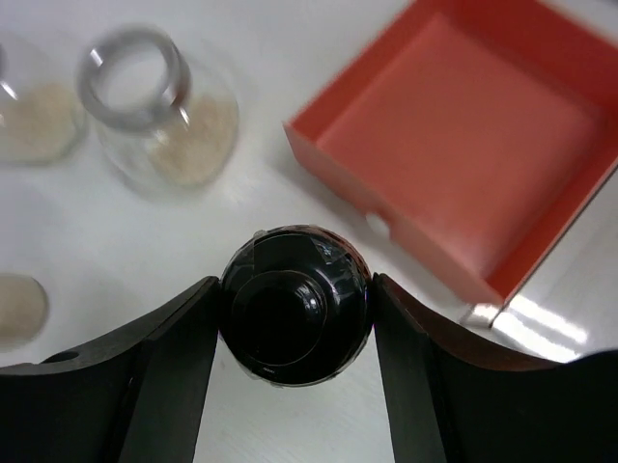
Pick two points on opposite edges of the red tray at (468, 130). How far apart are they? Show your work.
Physical span ≈ 18.9 cm
Edges: (377, 38), (581, 209)
Span in the image = √((581 − 377)² + (209 − 38)²) = 266 px
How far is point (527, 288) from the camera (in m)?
0.283
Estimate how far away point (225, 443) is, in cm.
27.9
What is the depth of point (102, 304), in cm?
30.9
